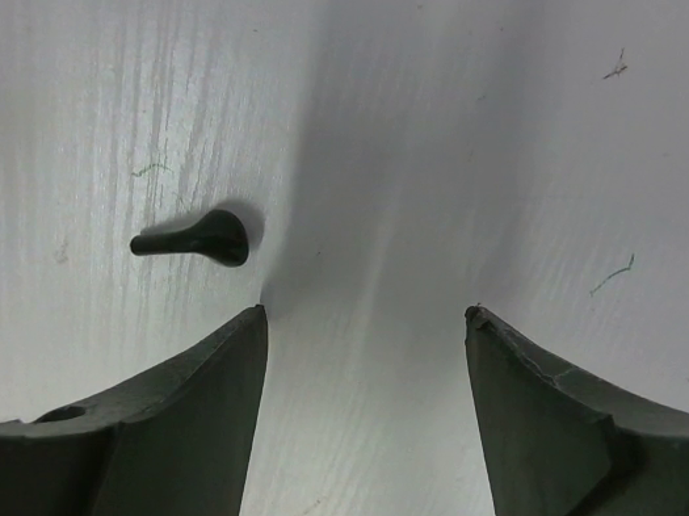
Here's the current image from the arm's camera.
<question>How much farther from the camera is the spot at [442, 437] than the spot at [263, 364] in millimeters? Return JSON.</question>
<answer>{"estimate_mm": 30}</answer>
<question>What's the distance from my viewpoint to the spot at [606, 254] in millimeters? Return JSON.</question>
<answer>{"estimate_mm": 146}</answer>
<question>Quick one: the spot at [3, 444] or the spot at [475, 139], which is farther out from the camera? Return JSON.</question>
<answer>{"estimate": "spot at [475, 139]"}</answer>
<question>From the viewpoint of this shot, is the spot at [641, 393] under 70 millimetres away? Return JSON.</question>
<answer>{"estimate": false}</answer>
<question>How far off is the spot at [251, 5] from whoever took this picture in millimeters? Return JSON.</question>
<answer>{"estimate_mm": 124}</answer>
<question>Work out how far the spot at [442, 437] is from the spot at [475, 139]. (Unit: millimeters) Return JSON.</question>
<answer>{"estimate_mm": 100}</answer>
